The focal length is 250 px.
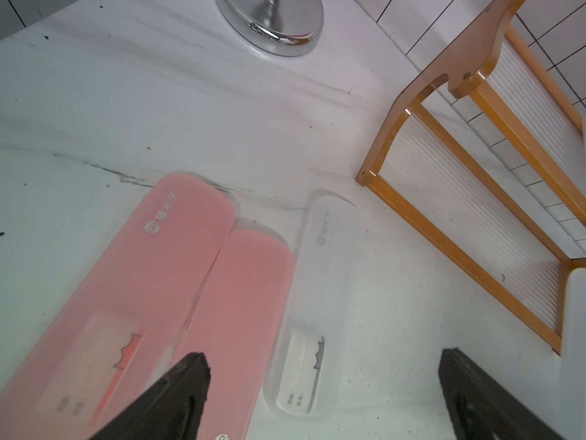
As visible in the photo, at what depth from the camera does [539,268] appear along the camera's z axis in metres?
0.427

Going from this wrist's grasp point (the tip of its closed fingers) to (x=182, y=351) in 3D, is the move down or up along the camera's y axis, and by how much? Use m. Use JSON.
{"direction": "down", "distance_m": 0.052}

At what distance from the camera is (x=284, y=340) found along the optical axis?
25.1cm

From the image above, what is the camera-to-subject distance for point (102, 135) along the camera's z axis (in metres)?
0.236

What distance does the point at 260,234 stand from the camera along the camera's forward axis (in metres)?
0.256

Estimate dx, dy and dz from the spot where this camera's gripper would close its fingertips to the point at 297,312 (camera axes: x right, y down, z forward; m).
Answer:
(-0.002, 0.041, 0.167)

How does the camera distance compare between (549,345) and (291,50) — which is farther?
(549,345)

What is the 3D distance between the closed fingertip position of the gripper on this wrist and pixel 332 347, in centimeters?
19.3

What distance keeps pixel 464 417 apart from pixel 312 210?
22.8 cm

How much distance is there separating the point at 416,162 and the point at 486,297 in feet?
0.782

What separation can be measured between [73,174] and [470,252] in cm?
49.3

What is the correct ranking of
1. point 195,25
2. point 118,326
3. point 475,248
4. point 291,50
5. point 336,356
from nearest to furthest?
point 118,326, point 336,356, point 195,25, point 291,50, point 475,248

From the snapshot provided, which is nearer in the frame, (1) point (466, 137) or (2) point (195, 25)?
(2) point (195, 25)

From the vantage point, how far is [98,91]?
24.3 cm

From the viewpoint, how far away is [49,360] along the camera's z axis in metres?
0.185

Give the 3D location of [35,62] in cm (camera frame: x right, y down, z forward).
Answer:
(-21.7, -12.5, 23.1)

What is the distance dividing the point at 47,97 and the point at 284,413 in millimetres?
335

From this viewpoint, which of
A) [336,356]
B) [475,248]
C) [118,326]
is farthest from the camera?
[475,248]

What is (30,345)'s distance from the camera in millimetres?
192

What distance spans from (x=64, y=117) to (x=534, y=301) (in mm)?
680

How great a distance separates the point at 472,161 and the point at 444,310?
254 millimetres

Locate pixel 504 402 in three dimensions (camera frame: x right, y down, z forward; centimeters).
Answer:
(6.1, 4.9, 6.5)

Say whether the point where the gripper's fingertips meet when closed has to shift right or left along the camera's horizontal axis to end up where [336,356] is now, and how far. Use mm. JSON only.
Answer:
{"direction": "right", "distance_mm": 39}

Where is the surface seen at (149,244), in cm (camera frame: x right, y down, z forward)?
(-12.0, 1.9, 22.1)

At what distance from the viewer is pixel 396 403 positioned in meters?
0.280

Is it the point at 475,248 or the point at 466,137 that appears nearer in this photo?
the point at 475,248

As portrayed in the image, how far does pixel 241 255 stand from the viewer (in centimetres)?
24.5
